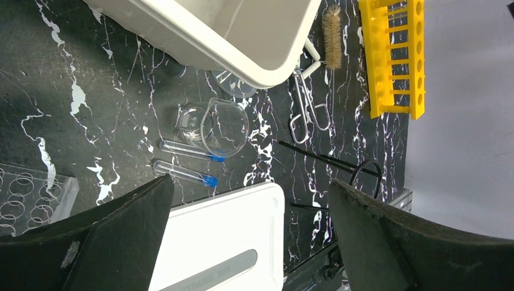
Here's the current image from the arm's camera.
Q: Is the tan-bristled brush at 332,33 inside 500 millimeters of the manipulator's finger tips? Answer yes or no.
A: yes
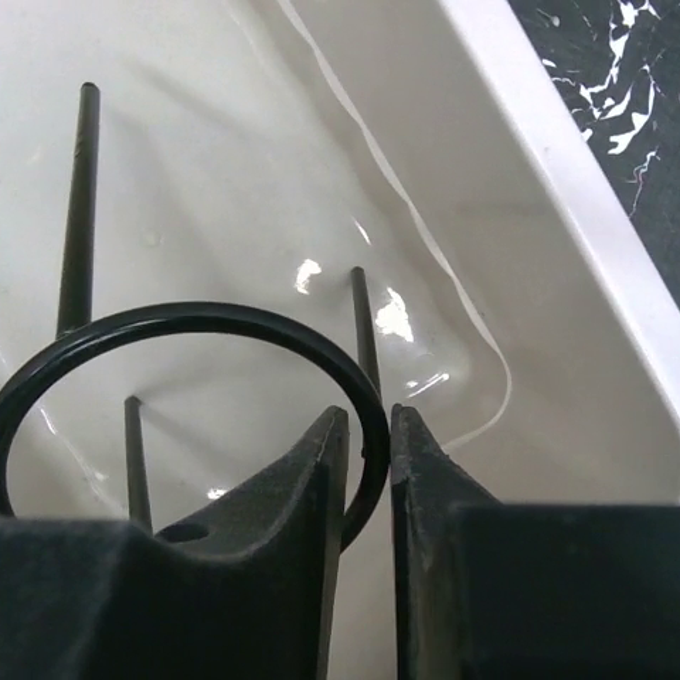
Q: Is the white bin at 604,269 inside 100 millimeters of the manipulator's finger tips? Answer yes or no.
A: yes
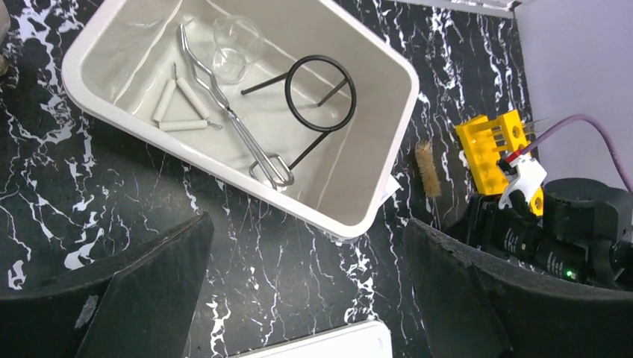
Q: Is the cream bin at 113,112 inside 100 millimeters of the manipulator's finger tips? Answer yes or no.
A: no
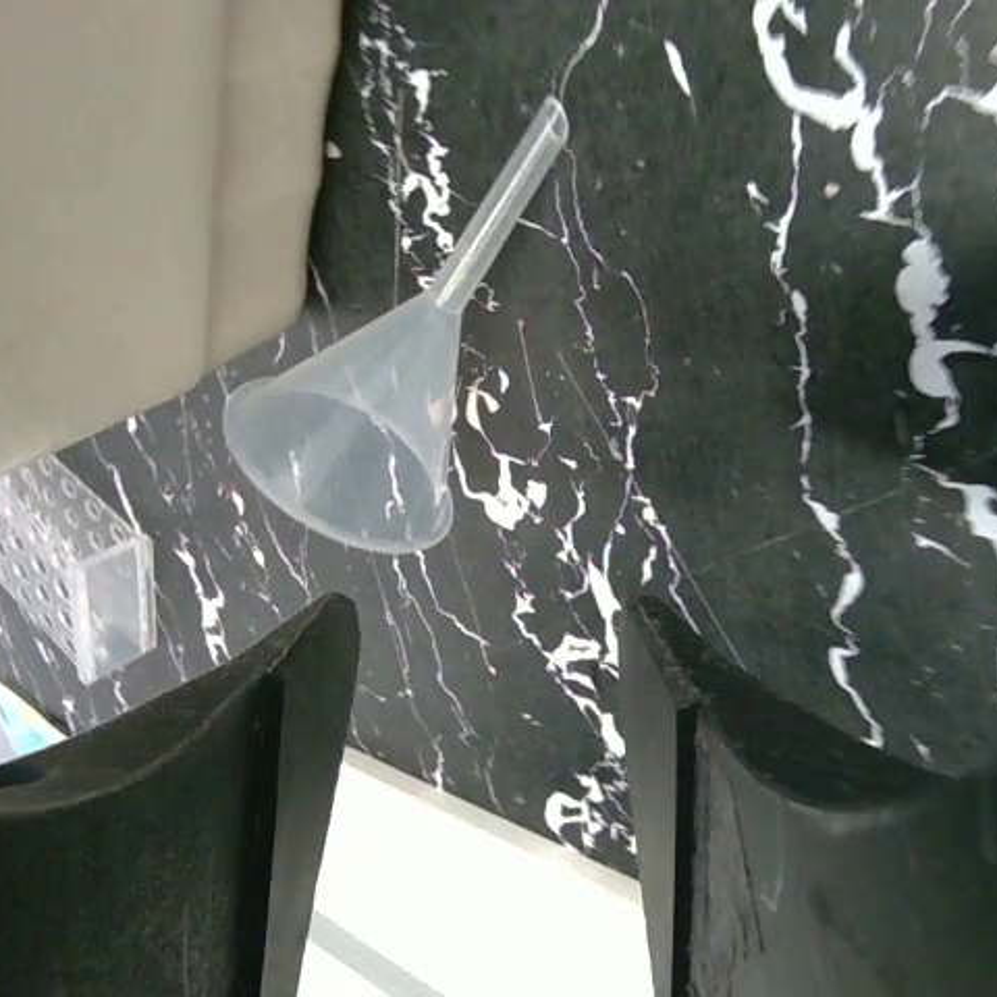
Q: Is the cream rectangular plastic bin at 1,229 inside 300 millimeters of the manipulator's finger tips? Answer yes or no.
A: yes
